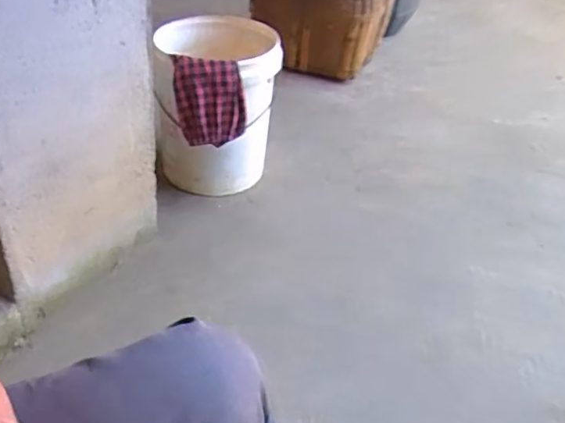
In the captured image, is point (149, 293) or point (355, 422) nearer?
point (355, 422)

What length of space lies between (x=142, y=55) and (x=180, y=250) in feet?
1.501

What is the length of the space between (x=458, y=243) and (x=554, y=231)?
0.868 feet

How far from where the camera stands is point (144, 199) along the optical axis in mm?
1188

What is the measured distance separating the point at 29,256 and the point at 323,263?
605mm

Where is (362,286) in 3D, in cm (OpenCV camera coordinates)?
(15.7, 15.2, 118.7)

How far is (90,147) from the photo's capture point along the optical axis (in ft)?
3.210

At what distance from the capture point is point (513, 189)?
156.2 cm

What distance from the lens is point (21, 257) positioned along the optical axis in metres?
0.901

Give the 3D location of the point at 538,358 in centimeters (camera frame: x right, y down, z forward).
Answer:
(45.4, 26.2, 110.4)

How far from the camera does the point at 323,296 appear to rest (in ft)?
3.813

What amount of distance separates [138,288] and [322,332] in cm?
37.9

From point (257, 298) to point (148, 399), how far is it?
0.766 m

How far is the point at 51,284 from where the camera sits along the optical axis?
3.259 feet

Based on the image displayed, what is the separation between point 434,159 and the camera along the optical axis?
1.589 metres

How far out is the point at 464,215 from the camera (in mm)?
1418

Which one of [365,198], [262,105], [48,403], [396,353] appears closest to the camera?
[48,403]

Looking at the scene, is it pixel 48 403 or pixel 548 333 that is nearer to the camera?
pixel 48 403

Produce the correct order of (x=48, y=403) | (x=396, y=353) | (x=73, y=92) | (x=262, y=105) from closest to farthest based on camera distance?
(x=48, y=403) → (x=73, y=92) → (x=396, y=353) → (x=262, y=105)

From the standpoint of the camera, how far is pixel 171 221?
4.314 feet

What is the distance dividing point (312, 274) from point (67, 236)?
0.508m

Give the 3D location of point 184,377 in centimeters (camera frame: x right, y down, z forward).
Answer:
(-7.1, 11.9, 40.4)

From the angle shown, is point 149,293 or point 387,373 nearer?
point 387,373
